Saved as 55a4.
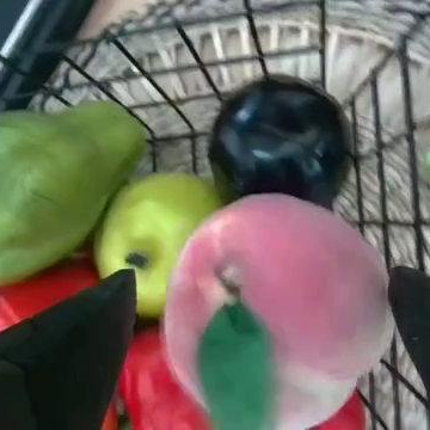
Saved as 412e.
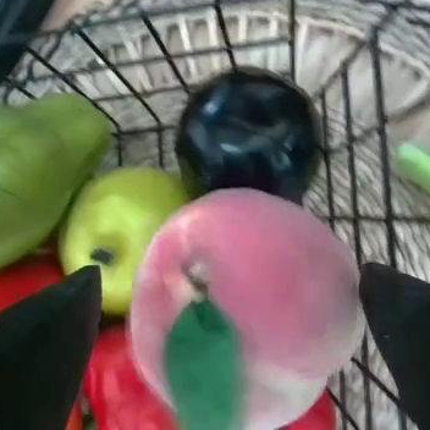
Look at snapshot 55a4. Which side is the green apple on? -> left
